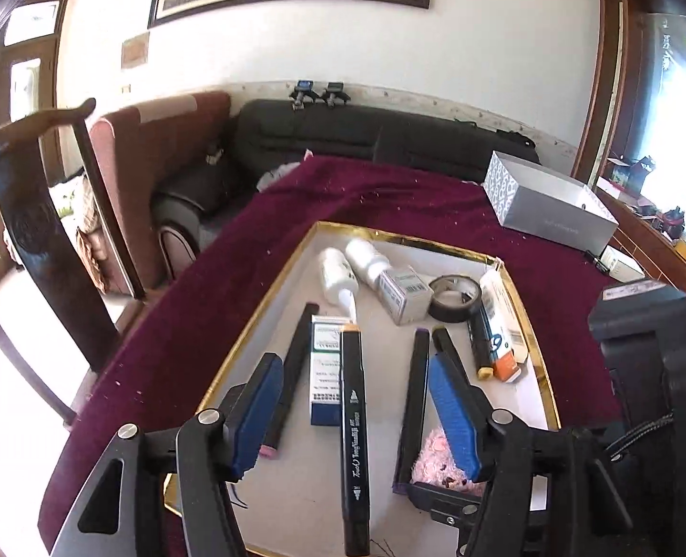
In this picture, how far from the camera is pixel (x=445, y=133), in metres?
1.357
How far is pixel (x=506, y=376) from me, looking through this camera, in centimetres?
20.9
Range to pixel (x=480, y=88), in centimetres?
131.6
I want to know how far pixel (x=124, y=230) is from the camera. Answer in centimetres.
98.9
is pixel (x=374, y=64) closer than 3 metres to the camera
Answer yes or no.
Yes.
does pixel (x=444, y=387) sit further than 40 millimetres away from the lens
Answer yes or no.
Yes.
